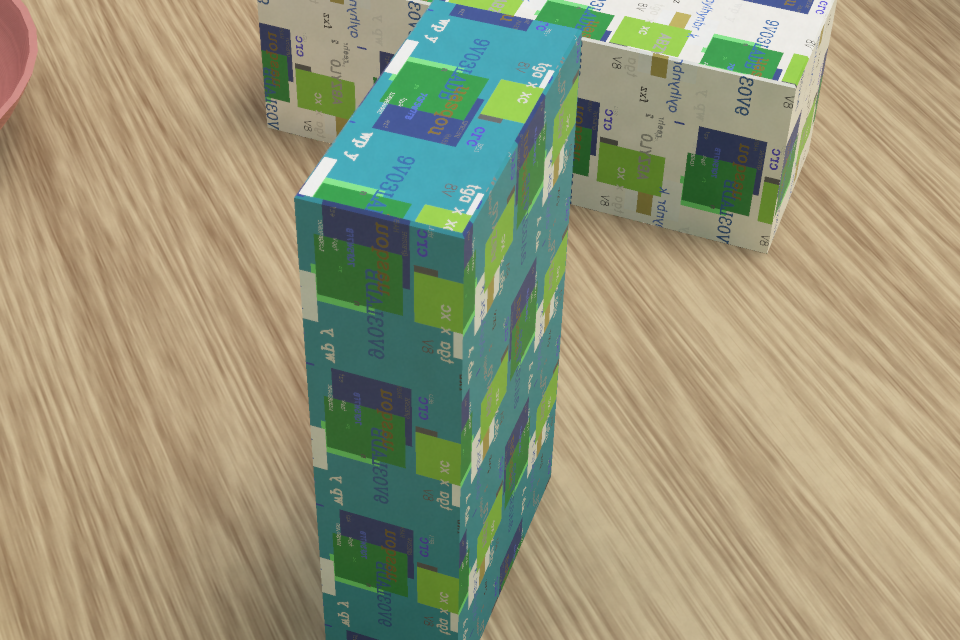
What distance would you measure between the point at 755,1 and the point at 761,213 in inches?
2.98

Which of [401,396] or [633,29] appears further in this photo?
[633,29]

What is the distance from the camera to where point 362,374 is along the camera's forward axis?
0.396m

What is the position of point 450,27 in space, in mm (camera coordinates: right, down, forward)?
(-7, -72, 416)

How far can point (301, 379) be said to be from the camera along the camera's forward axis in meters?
0.560

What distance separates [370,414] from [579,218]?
23.7cm

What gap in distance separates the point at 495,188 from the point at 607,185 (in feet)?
0.820

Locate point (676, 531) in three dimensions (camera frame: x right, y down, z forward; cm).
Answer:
(6.0, 6.5, 51.4)

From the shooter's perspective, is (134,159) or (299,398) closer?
(299,398)

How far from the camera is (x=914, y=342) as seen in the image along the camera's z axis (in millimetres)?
578

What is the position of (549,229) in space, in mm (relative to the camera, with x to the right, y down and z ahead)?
(18, -24, 437)

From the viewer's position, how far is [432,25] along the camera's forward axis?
16.39 inches

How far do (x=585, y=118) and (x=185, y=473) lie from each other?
0.192 meters

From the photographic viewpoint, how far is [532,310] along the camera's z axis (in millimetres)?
441

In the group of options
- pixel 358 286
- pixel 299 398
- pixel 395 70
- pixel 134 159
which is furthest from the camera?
pixel 134 159

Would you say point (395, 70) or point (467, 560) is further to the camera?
point (467, 560)

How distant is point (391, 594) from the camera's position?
0.449 m

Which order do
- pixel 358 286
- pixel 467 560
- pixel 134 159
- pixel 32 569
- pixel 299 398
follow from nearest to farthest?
pixel 358 286, pixel 467 560, pixel 32 569, pixel 299 398, pixel 134 159

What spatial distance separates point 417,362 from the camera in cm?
38.7

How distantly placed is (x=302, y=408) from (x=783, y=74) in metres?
0.196

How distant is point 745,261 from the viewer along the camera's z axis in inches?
23.95

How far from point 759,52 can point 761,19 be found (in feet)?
0.069

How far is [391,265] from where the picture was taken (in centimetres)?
36.9
